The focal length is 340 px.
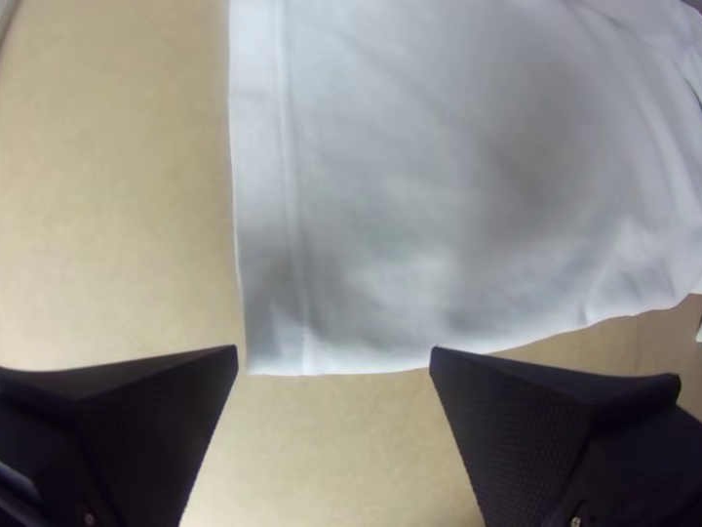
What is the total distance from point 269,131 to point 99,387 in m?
0.114

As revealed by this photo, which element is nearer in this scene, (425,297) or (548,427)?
(548,427)

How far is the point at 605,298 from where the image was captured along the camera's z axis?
0.153 metres

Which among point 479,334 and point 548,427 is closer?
point 548,427

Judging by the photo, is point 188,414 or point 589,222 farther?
point 589,222

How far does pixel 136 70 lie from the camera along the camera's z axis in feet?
0.389

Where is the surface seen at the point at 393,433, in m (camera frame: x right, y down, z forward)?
(0.020, 0.078, 0.140)

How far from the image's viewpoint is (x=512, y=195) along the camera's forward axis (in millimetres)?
142

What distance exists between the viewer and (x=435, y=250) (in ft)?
0.454

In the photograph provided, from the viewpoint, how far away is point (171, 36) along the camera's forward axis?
0.393ft

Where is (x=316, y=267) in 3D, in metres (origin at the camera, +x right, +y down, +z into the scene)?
(-0.014, 0.002, 0.133)

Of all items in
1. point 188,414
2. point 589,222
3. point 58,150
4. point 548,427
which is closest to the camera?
point 548,427

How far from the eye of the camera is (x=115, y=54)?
0.116 meters

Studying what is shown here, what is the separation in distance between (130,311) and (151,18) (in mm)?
151

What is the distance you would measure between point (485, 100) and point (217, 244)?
0.138 meters

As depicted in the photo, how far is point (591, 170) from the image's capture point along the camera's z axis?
149 millimetres

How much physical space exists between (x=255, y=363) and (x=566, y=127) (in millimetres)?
197

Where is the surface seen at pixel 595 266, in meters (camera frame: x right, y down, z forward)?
(0.136, 0.001, 0.151)

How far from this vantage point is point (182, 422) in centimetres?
7.1

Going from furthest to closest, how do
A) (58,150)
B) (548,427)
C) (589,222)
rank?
(589,222), (58,150), (548,427)

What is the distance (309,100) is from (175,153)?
6.1 cm

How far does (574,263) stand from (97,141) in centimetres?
24.5

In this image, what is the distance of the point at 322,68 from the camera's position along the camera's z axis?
5.11 inches
